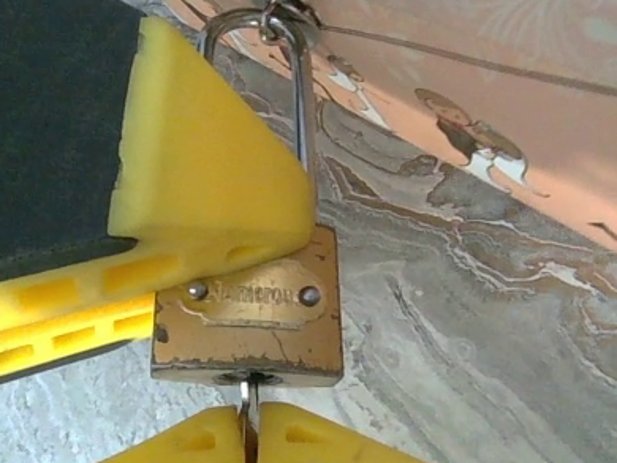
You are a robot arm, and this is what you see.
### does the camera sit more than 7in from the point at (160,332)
No.

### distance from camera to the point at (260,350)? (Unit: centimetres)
8.9cm, roughly.

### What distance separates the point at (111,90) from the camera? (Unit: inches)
Its depth is about 3.0in.

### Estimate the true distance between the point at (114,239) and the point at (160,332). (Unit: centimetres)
About 2.2cm.

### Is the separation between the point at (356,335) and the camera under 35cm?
Yes.

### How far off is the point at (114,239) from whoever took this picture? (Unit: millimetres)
69mm from the camera.

